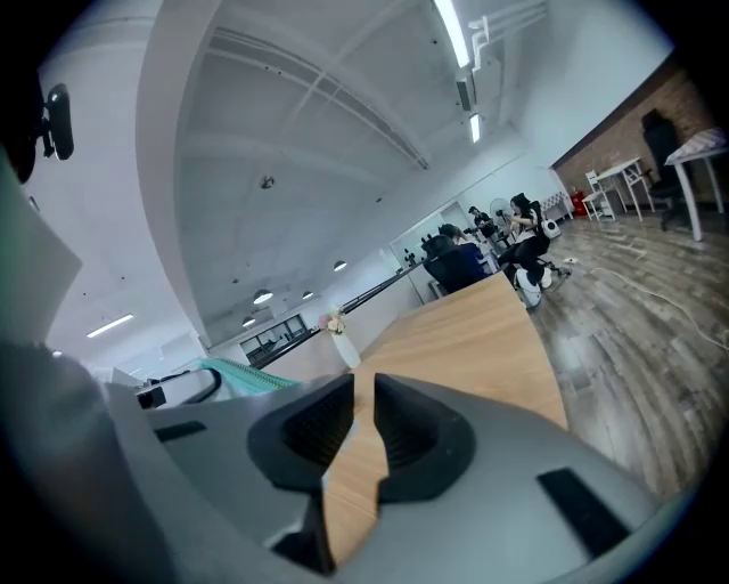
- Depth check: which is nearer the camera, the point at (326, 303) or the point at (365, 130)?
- The point at (365, 130).
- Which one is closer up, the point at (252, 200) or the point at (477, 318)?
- The point at (477, 318).
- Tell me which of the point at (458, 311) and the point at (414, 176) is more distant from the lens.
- The point at (414, 176).
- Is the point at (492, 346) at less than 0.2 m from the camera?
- No.
